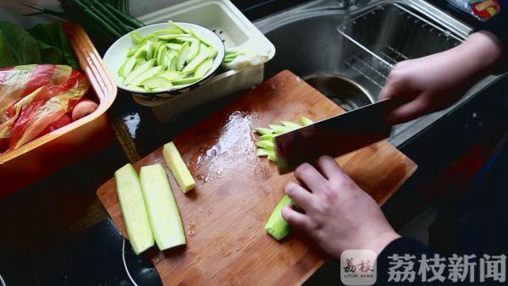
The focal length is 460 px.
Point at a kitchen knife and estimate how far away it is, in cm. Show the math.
Location: (334, 135)
Endpoints: (277, 156), (398, 105)
Size in pixels = √((398 − 277)² + (156 − 105)²) = 131 px
Physical size ≈ 18.9 cm
Distance from the camera = focal length × physical size / size in pixels = 460 × 18.9 / 131 = 66.4 cm
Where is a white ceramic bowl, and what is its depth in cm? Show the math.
Location: (127, 43)
Endpoints: (104, 62), (224, 51)
Size in pixels = √((224 − 104)² + (62 − 51)²) = 121 px
Physical size ≈ 20.6 cm
Distance from the camera = focal length × physical size / size in pixels = 460 × 20.6 / 121 = 78.3 cm
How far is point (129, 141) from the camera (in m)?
0.769
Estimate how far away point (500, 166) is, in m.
0.676
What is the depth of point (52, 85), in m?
0.698
